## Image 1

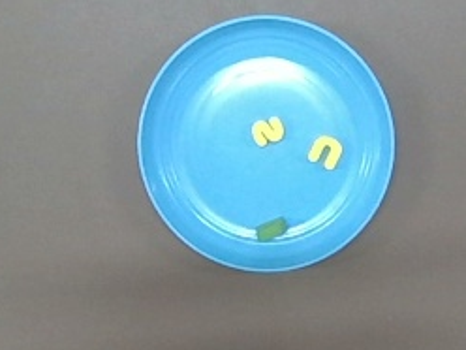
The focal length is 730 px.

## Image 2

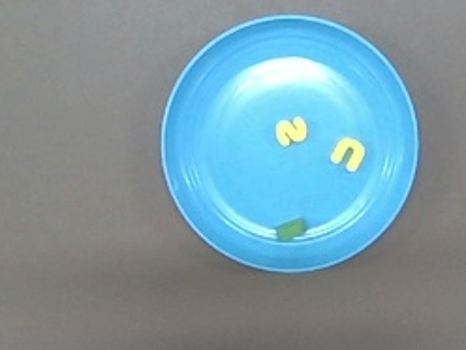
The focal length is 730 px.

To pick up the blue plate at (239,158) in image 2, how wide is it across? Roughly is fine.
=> Maybe 20 cm.
